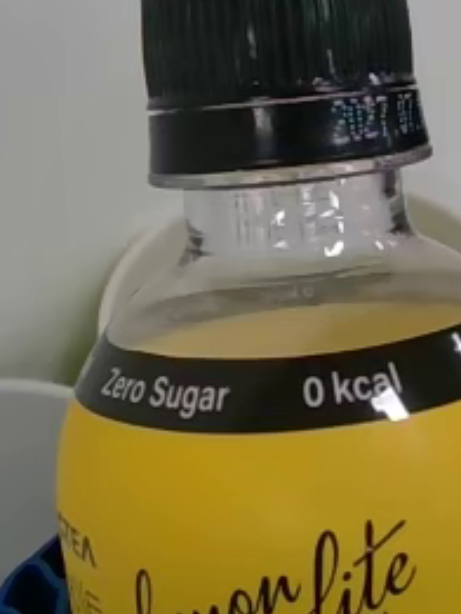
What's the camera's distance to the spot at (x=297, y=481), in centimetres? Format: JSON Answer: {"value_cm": 9.0}
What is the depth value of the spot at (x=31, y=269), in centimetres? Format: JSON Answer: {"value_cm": 46.3}
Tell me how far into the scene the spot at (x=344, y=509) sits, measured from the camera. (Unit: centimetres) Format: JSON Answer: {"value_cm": 8.9}
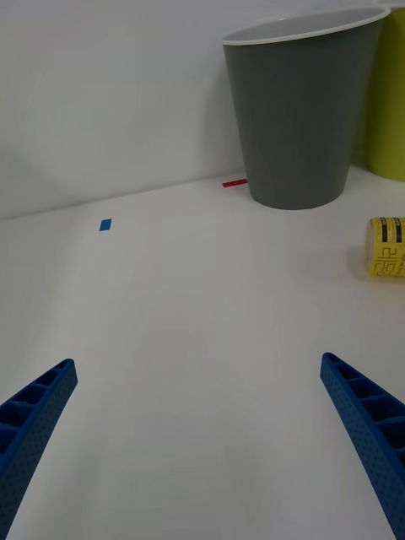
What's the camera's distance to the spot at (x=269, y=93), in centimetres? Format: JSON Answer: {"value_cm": 40.3}
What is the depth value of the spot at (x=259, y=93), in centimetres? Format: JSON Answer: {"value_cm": 40.9}
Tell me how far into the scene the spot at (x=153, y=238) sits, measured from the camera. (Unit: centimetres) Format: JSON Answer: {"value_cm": 52.0}
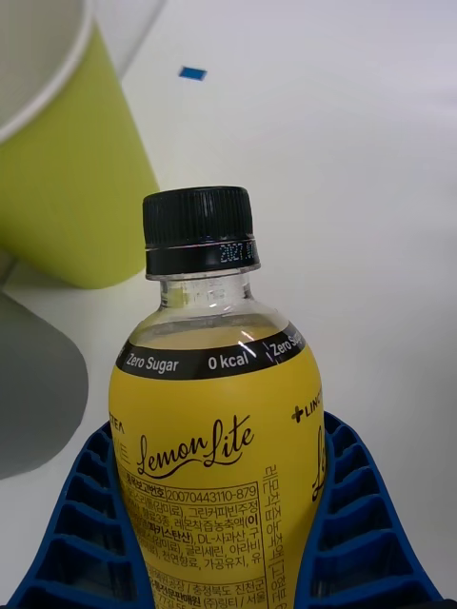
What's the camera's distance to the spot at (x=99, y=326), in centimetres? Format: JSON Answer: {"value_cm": 40.3}
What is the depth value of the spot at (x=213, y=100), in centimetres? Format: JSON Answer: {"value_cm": 47.4}
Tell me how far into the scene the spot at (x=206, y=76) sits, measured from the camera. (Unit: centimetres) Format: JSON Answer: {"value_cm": 48.9}
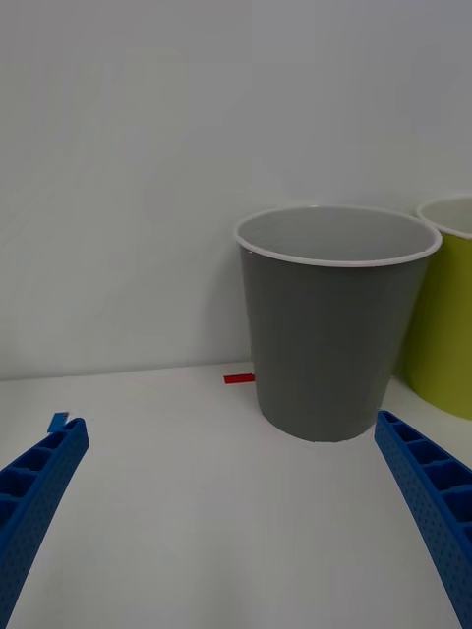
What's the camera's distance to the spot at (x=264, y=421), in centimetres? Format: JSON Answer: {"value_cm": 47.9}
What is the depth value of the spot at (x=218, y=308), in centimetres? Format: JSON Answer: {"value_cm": 54.6}
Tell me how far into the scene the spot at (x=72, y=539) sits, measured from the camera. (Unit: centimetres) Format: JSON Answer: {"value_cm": 35.4}
